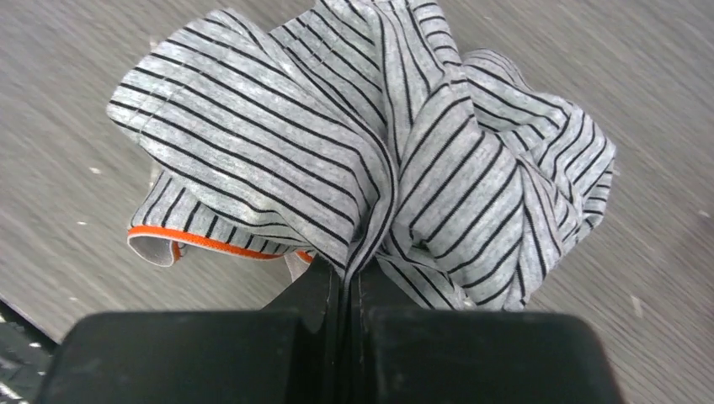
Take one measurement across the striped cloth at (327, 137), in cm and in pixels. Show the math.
Actual span ≈ 17.4 cm
Endpoints: (109, 103), (609, 182)
Apparent span = √((609 − 109)² + (182 − 103)²) = 506 px
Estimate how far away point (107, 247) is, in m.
0.156
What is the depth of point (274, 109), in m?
0.111
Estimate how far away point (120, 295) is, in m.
0.157
